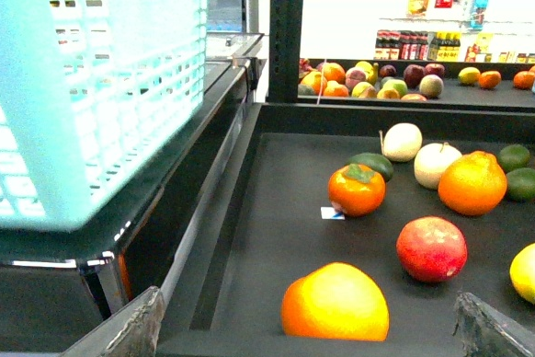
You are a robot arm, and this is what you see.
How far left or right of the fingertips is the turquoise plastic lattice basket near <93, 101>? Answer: Left 11.1 cm
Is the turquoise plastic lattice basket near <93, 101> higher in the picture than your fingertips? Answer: Yes
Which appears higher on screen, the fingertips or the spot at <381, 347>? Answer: The fingertips
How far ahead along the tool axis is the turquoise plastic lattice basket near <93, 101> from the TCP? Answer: 13.4 cm
